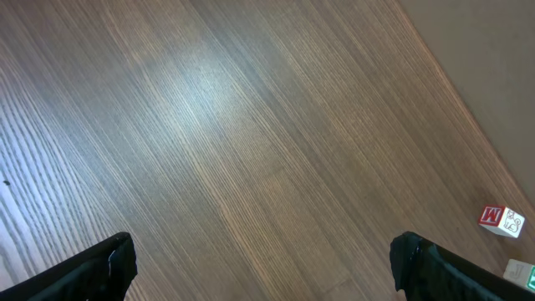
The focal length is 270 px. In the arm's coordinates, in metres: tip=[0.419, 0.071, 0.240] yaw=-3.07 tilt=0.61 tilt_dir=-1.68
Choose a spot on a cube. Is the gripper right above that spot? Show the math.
Cube: pixel (500, 220)
Where the gripper would land: (241, 206)
Offset right in the picture ≈ 0.333 m
Offset up in the picture ≈ -0.015 m
Picture right, in the arm's axes = (cos(yaw), sin(yaw)) = (cos(-3.07), sin(-3.07)) = (-0.997, -0.072)
Picture up, in the arm's axes = (-sin(yaw), cos(yaw)) = (0.072, -0.997)
Move = offset right × picture right + offset up × picture up = 0.333 × (-0.997, -0.072) + (-0.015) × (0.072, -0.997) = (-0.333, -0.009) m
New position = tip + move = (0.419, 0.071) + (-0.333, -0.009) = (0.086, 0.062) m
Distance to move = √((-0.333)² + (-0.009)²) = 0.333 m
Lined up (within 0.02 m)? 0.333 ≥ 0.02, so no
